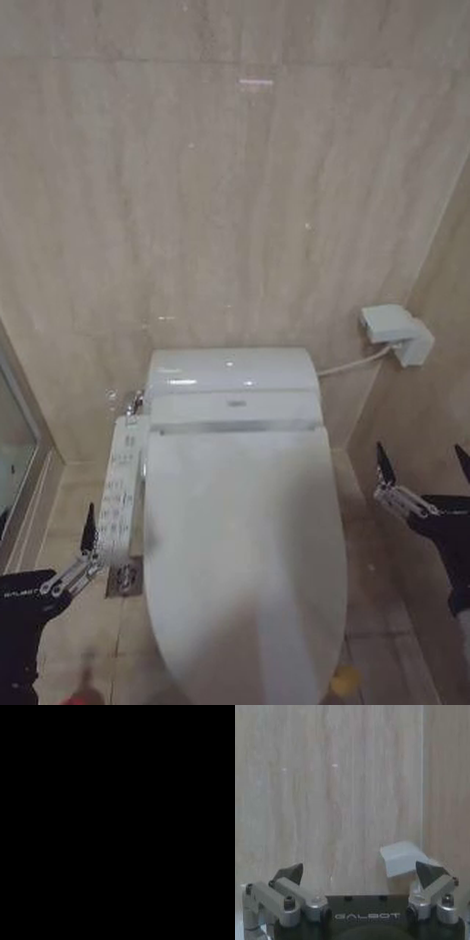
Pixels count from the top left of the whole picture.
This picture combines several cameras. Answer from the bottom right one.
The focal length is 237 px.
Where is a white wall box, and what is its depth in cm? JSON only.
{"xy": [401, 857], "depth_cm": 59.9}
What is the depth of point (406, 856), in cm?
60.0
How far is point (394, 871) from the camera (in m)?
0.596
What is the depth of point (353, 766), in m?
0.718
